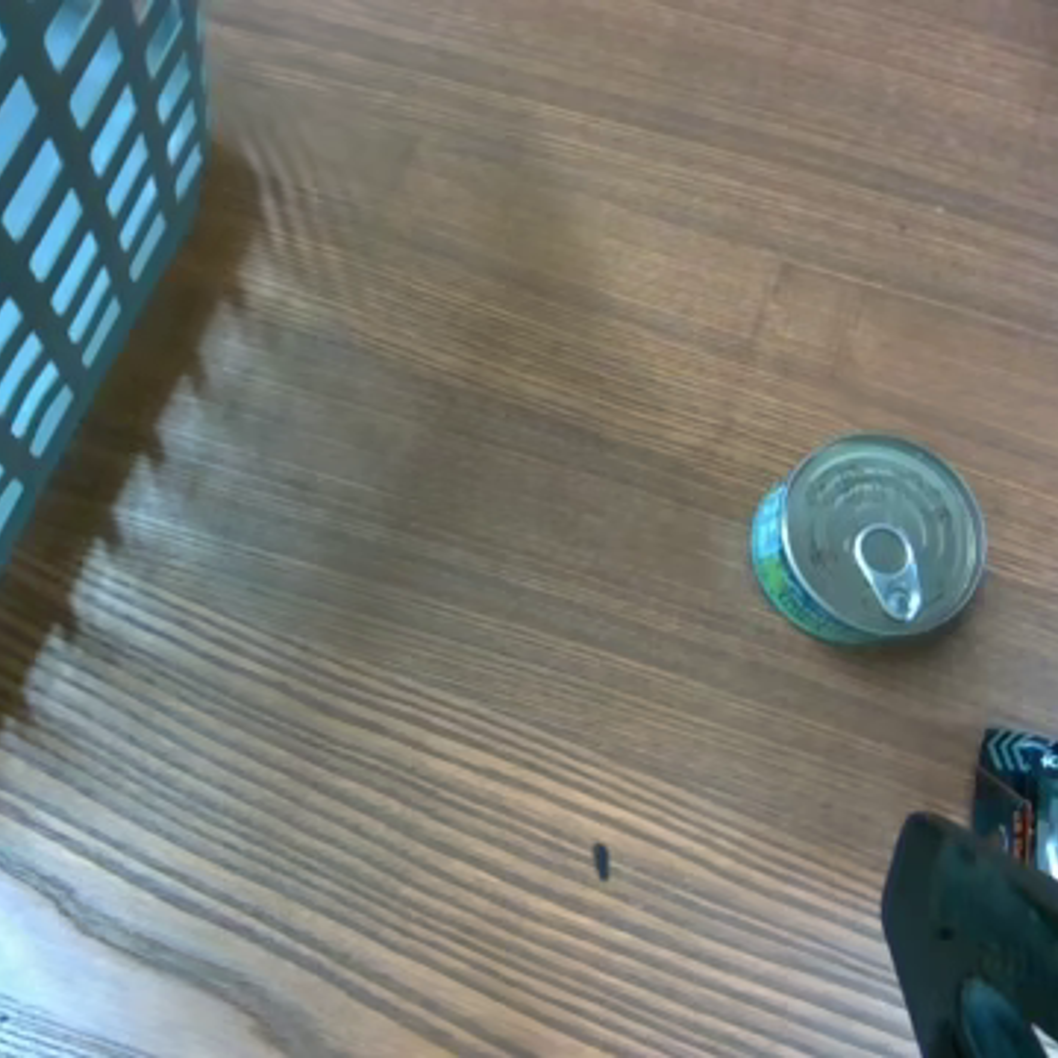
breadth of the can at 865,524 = 0.079 meters
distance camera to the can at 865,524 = 0.343 meters
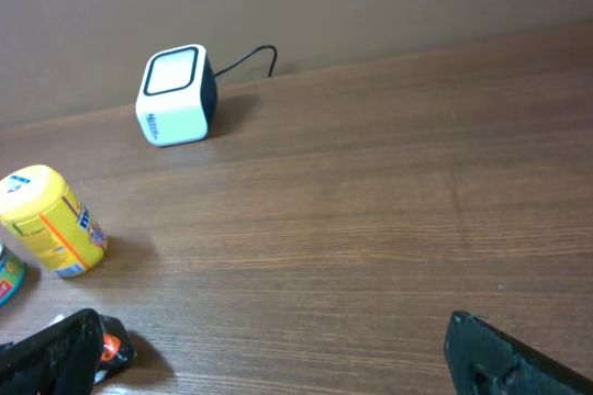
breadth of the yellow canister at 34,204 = 0.057 meters
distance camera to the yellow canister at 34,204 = 0.273 meters
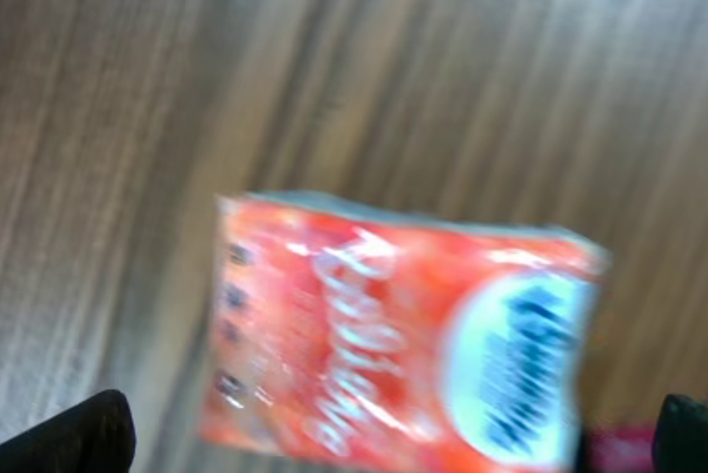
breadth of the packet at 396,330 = 0.070 meters
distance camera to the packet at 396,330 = 0.101 meters
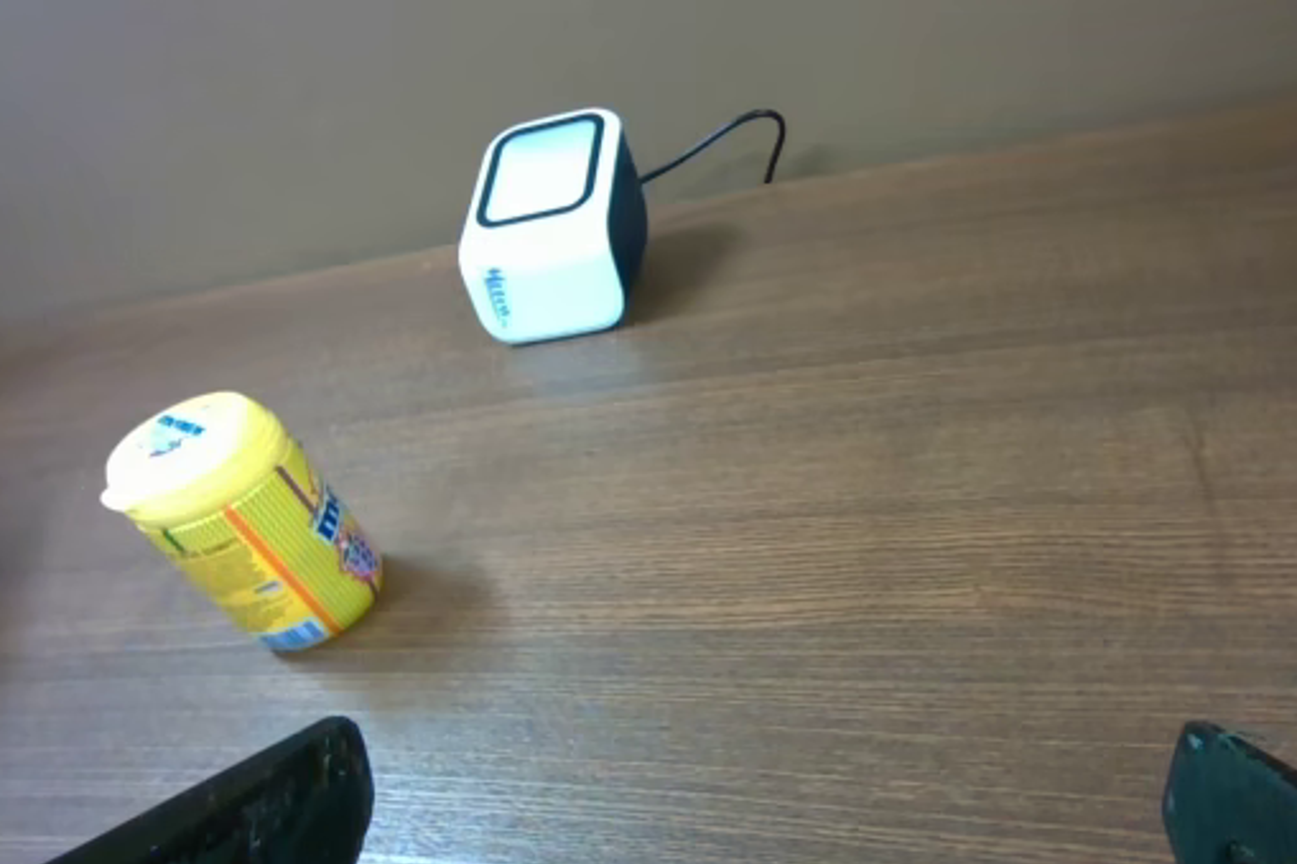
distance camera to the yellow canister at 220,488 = 0.274 meters
